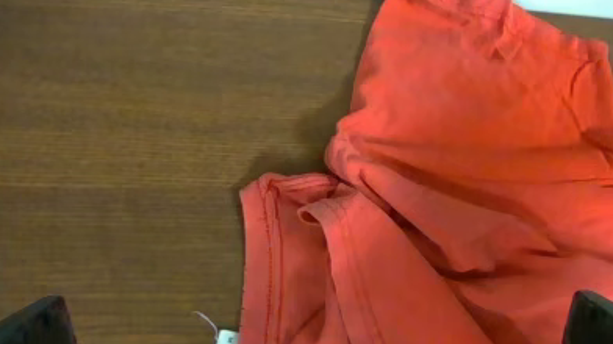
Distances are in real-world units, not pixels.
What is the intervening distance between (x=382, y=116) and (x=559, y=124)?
13.3 centimetres

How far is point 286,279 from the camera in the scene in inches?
11.65

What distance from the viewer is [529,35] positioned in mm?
367

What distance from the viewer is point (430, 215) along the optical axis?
30.1 cm

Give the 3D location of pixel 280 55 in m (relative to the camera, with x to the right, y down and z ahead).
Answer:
(-0.017, -0.078, 0.337)

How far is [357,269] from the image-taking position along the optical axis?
0.300 m

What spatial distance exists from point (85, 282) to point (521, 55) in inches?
12.68

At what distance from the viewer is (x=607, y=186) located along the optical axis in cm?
34.4

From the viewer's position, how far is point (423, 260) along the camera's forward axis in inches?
11.75

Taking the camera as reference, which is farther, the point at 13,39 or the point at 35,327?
the point at 13,39

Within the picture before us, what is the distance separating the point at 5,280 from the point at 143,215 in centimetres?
7.5

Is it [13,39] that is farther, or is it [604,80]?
[604,80]

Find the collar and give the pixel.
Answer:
(487, 16)

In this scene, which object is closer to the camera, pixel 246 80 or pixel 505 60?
pixel 246 80

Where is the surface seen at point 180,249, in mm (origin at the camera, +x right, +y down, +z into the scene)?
(-71, 44, 294)

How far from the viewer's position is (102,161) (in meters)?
0.299

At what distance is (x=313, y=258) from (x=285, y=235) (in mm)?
21

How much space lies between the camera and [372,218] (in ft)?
0.989
